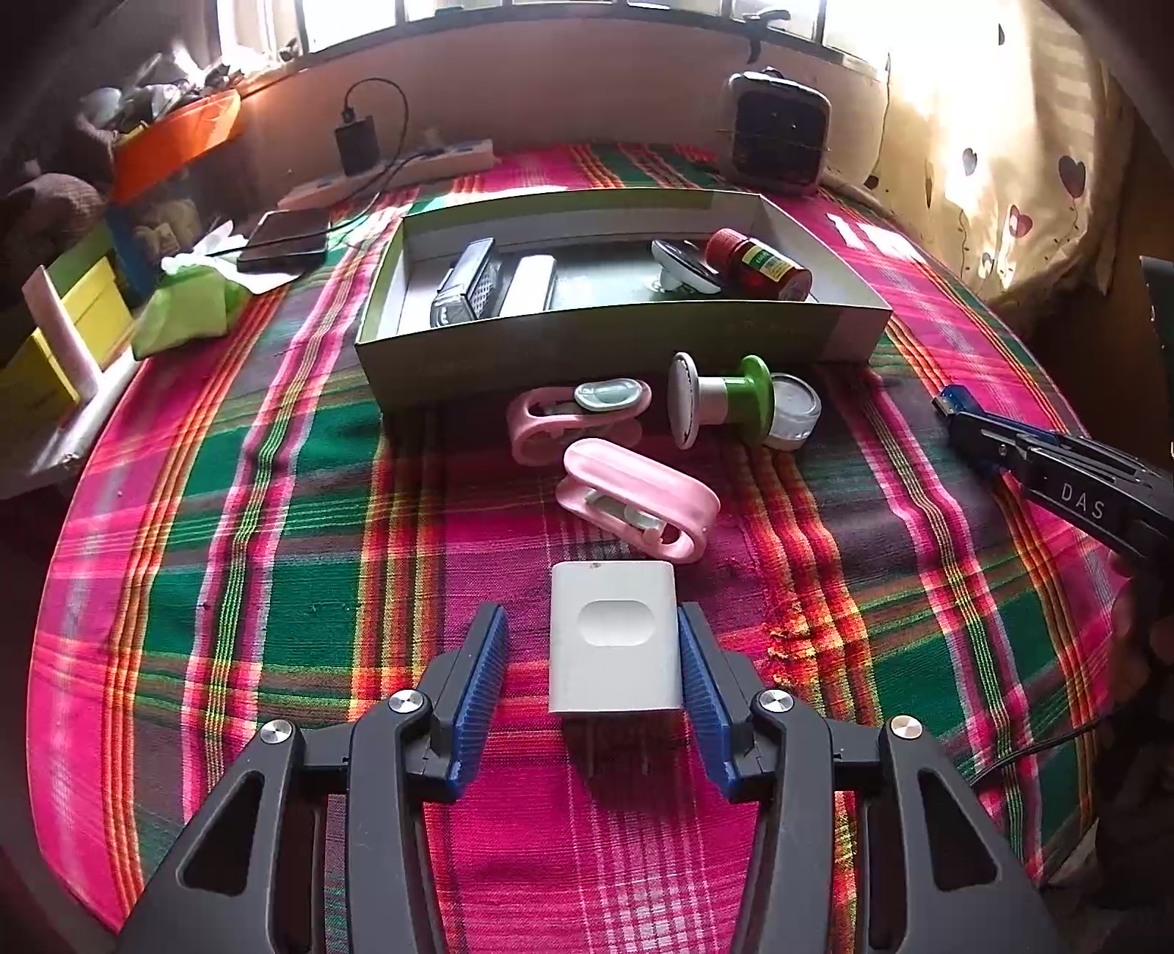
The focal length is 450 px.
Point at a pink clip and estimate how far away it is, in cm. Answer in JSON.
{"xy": [621, 492], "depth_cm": 12.5}
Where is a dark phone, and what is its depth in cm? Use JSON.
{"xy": [303, 227], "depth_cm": 28.9}
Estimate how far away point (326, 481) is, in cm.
15.5
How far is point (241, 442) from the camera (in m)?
0.167
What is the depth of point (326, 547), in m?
0.139
